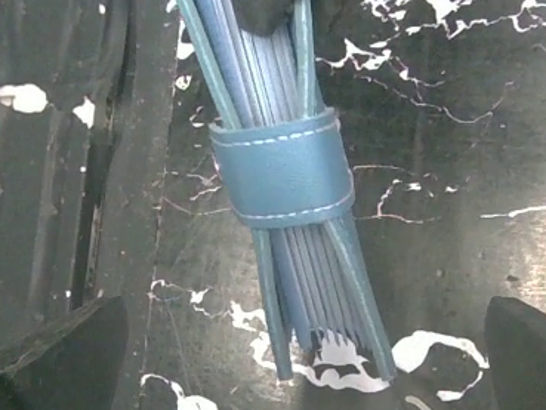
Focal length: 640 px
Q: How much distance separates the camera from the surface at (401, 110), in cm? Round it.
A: 25 centimeters
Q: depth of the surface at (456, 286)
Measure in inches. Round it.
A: 9 inches
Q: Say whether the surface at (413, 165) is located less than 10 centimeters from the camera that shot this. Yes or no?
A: no
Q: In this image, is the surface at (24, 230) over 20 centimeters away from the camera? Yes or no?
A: yes
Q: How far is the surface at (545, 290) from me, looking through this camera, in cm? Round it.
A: 23 centimeters
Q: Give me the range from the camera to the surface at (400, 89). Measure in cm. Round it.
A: 25 centimeters
